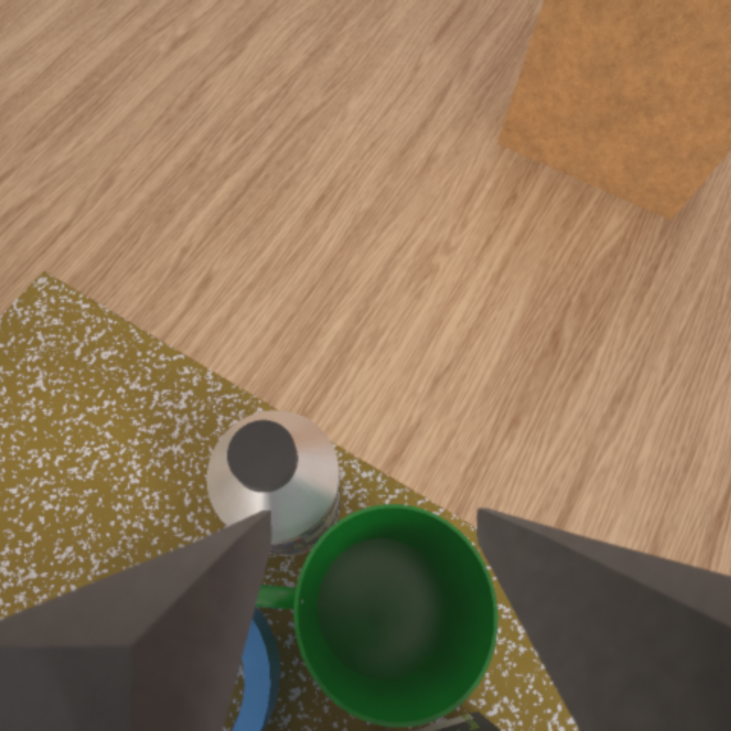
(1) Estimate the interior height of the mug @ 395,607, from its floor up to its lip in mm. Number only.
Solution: 100
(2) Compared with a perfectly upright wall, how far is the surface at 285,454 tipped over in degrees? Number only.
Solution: 89
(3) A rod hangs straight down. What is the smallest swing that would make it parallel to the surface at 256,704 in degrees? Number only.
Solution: 90
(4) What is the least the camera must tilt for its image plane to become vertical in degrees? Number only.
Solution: 67
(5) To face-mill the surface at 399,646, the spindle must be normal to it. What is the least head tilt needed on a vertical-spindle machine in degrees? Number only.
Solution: 0
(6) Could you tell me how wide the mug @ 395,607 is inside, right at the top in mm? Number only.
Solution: 87
